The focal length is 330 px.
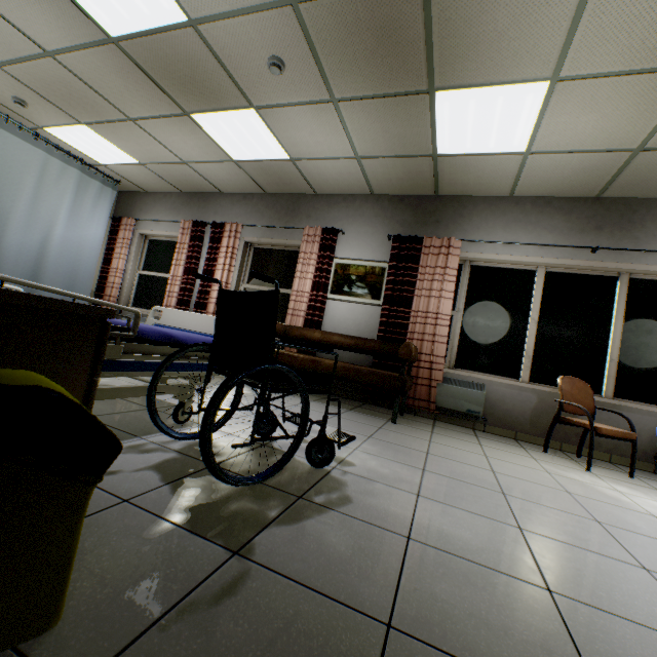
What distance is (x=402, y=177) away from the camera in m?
4.66

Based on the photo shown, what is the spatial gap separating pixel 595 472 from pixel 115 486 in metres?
4.04

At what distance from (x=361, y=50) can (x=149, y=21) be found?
6.35 feet

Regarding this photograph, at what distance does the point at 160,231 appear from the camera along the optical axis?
6.80 m

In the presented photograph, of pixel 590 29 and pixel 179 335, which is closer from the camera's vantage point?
pixel 179 335

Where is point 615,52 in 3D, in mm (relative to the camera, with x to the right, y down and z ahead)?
(2160, -2075, 2473)

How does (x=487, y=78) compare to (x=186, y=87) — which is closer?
(x=487, y=78)

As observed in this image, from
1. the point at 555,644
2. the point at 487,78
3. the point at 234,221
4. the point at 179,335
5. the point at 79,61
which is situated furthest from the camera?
the point at 234,221

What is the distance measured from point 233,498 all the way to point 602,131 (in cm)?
446

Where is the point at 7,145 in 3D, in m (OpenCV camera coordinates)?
(-2.32, -1.32, 2.38)

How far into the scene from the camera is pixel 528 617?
3.35 feet

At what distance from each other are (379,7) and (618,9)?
1.61 m

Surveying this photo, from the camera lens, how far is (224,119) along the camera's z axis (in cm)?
414

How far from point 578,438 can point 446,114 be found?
408cm

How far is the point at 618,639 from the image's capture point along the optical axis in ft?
3.28

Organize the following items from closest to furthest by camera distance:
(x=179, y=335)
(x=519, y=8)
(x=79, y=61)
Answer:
(x=179, y=335), (x=519, y=8), (x=79, y=61)

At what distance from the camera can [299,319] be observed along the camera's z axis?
534cm

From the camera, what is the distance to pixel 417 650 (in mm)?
827

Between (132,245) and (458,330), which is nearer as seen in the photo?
(458,330)

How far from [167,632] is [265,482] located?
87cm

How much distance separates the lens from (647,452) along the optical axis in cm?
382

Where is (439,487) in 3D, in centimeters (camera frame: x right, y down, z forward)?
(68, 97, 201)

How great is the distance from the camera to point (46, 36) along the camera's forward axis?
3354mm
